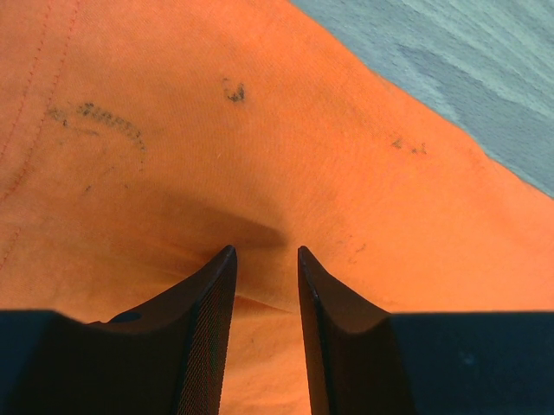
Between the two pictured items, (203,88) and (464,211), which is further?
(464,211)

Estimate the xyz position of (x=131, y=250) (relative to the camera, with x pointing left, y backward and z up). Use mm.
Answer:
(60, -137, -16)

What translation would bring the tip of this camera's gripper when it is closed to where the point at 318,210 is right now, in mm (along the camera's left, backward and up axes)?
(-25, -13, 19)

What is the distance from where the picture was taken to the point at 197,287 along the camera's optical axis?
0.096 m

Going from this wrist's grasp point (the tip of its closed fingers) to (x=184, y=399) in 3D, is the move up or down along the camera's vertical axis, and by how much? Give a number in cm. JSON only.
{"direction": "down", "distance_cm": 2.1}

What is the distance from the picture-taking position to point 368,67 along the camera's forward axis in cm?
14.9

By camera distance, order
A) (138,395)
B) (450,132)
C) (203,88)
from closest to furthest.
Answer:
(138,395) → (203,88) → (450,132)

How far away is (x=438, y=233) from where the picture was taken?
0.636ft

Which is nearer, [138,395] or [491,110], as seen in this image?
[138,395]

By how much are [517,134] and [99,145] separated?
21.3 centimetres

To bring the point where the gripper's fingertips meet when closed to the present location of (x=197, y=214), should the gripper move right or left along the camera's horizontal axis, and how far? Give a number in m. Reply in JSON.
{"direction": "left", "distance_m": 0.028}

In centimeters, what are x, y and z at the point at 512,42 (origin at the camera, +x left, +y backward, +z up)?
(-11.9, -17.0, 8.6)

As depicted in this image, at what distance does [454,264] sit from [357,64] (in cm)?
13.6

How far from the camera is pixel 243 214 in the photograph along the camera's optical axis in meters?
0.150

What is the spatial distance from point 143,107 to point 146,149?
0.050 ft

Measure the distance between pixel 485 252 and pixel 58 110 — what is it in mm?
236

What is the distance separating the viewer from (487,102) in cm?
17.7

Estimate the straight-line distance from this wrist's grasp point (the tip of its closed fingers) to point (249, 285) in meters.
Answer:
0.021

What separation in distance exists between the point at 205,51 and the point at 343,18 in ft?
0.194

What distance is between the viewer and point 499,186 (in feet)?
0.652

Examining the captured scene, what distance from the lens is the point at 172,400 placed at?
0.068 m

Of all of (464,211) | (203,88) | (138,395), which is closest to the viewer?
(138,395)

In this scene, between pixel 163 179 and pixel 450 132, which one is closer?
pixel 163 179

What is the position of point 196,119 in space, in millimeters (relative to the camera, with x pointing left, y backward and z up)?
(32, -131, 36)

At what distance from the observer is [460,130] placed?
0.578ft

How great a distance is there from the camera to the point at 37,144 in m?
0.118

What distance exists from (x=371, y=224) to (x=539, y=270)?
0.153 meters
